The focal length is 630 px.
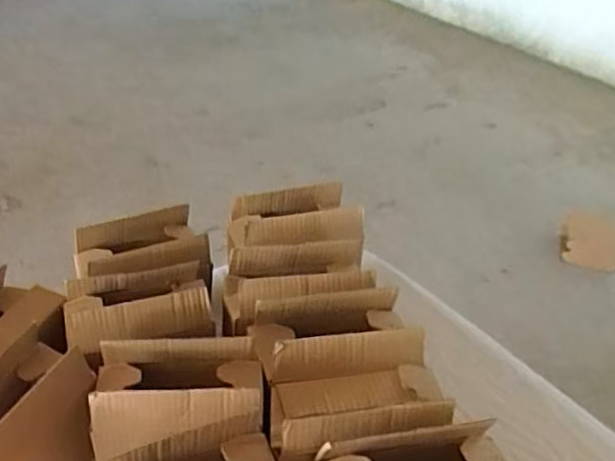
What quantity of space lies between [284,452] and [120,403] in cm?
17.3

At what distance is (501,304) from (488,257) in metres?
0.218

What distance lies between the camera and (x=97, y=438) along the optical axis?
2.010ft

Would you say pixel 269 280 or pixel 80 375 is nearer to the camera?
pixel 80 375

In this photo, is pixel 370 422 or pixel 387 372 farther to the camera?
pixel 387 372

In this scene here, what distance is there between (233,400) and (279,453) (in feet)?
0.229

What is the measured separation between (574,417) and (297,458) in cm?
39.6

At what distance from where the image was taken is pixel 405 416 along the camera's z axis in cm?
62.8

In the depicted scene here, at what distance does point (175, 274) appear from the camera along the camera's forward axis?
80.2 cm

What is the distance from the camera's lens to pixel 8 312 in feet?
2.414

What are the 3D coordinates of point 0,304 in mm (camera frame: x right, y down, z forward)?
(-398, 96, 756)

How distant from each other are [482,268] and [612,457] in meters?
1.508

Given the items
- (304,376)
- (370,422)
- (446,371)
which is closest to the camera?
(370,422)

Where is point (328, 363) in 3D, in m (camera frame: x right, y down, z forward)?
(0.019, 0.150, 0.709)

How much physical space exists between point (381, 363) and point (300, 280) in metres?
0.146

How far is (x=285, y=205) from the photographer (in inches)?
37.69

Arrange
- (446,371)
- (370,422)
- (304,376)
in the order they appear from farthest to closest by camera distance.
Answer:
(446,371)
(304,376)
(370,422)

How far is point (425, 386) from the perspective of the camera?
72.7 centimetres

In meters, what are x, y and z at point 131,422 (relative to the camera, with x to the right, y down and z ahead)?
(-0.182, 0.200, 0.616)

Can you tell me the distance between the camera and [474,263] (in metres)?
2.294

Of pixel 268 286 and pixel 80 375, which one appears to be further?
pixel 268 286

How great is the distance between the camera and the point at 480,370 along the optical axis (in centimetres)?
88.3
